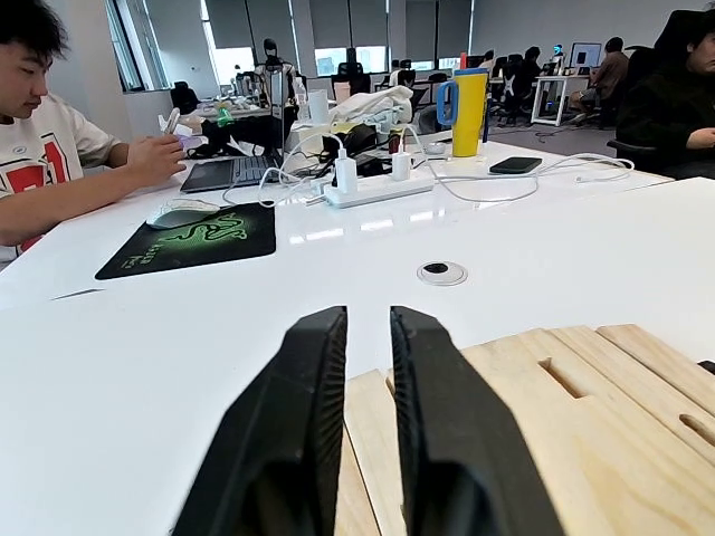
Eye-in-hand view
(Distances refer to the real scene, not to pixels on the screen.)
The segment joining point (559, 223) and point (130, 283) has a length of 605 mm.
From the lens, point (559, 223) is about 506 mm away.
From the lens, point (371, 170) is about 769 mm away.
The camera depth at point (130, 283) is 440 mm.
